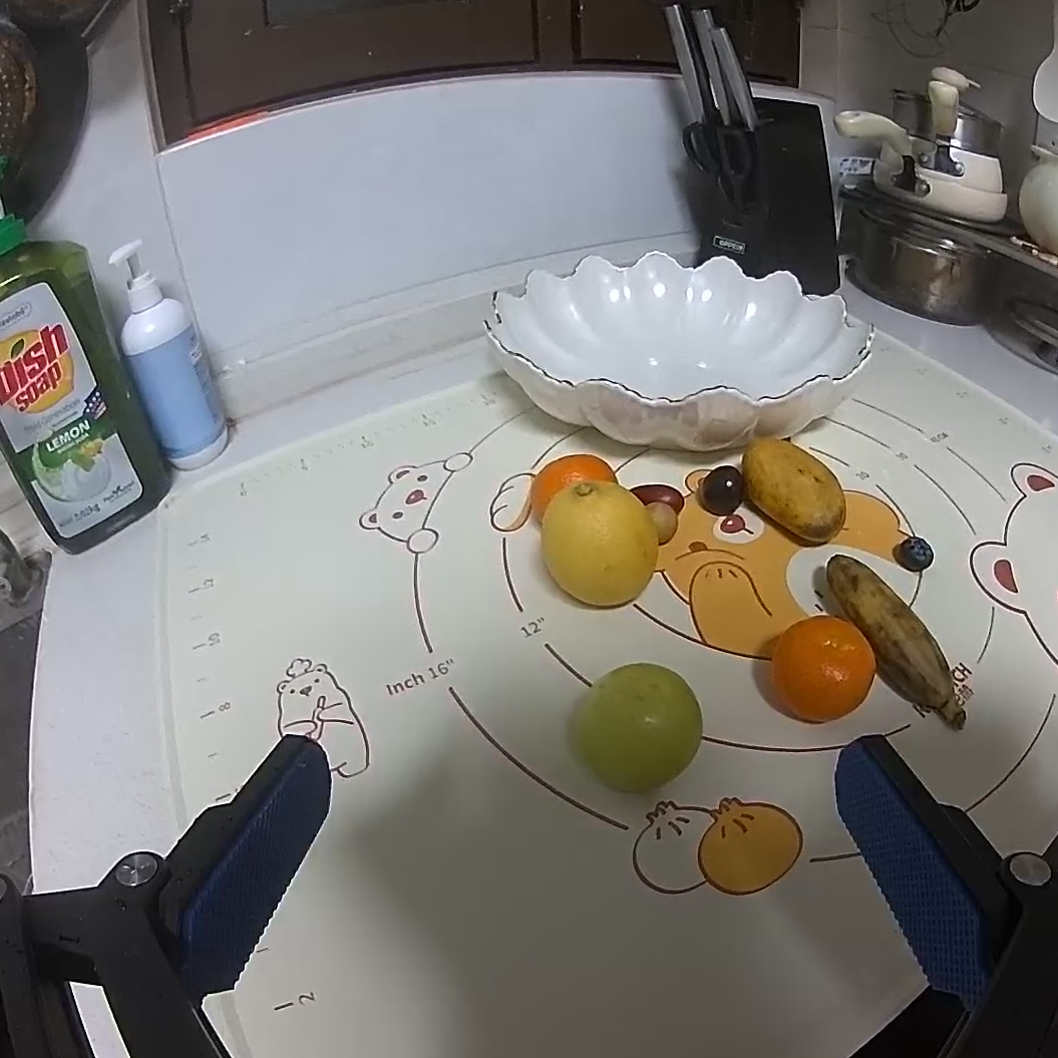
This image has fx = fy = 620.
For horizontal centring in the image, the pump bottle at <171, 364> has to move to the right.
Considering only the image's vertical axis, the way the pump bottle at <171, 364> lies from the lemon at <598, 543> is up.
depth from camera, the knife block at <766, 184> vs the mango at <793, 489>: farther
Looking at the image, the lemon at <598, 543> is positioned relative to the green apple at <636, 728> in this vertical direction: up.
